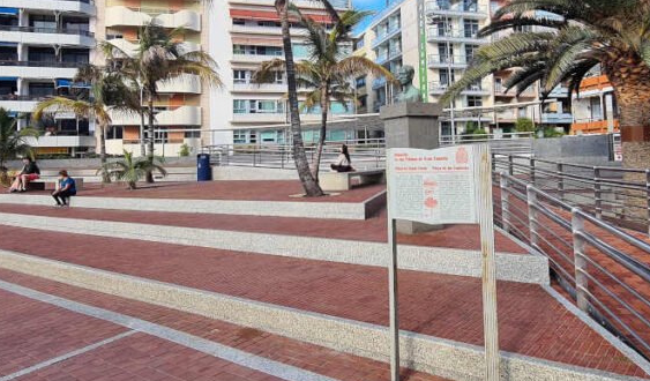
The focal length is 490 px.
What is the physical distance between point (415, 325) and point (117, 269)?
495 centimetres

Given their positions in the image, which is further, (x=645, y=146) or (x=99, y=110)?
(x=99, y=110)

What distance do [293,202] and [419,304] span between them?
615 cm

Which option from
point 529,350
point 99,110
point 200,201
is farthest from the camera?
point 99,110

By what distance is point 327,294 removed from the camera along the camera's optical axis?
19.1ft

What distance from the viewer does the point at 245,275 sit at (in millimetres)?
6970

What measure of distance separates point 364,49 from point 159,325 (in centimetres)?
6177

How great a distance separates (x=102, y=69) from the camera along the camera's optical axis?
24.4 meters

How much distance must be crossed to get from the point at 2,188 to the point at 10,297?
17586 mm

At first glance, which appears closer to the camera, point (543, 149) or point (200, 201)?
point (200, 201)

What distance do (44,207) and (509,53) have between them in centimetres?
1434

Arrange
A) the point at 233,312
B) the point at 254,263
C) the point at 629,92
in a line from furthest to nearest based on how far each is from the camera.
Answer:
the point at 629,92, the point at 254,263, the point at 233,312

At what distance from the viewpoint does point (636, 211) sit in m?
9.79

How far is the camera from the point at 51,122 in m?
39.2

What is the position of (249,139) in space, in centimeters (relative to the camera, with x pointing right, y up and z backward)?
(-670, 477, -4300)

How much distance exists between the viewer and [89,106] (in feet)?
77.9

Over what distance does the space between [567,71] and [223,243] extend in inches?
308

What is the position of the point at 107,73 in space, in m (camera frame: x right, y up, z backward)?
(-11.26, 6.16, -24.60)

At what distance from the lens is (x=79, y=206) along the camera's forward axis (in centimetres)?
1509

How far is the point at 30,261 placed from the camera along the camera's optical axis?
846cm

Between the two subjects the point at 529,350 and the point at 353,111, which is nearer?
the point at 529,350

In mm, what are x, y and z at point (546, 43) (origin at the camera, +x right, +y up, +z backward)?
(4782, 3204, -10137)

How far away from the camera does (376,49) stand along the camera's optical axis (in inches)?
2343
